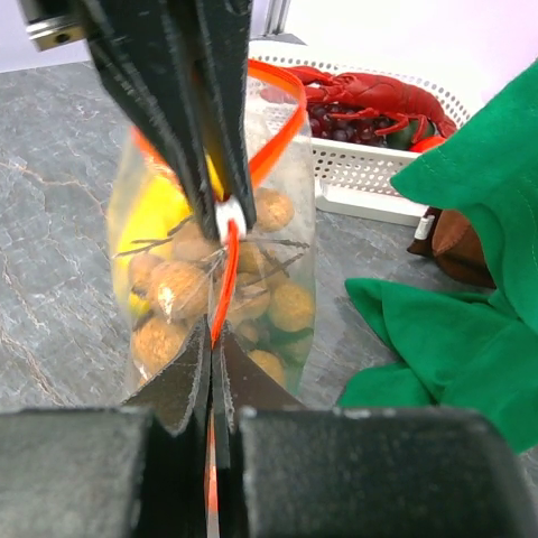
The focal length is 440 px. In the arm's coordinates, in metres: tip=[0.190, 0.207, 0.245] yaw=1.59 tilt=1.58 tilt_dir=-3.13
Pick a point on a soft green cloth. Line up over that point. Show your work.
Soft green cloth: at (491, 225)
Spot straight below the gripper: (171, 501)
Offset right in the image: about 0.129 m
Offset up in the image: about 0.065 m
Image right, in the arm's axes = (cos(yaw), sin(yaw)) = (cos(1.59), sin(1.59)) = (-0.019, 1.000)
Image up, in the arm's axes = (-sin(yaw), cos(yaw)) = (-1.000, -0.019)
Move = offset right * image right + offset up * image up = 0.129 * (-0.019, 1.000) + 0.065 * (-1.000, -0.019) = (-0.067, 0.128) m
Goal = tip + move = (0.190, 0.207) + (-0.067, 0.128) = (0.123, 0.335) m
Length of the move = sqrt((-0.067)^2 + 0.128^2) = 0.144 m
Lined up to begin with (within 0.02 m)? 0.144 >= 0.02, so no
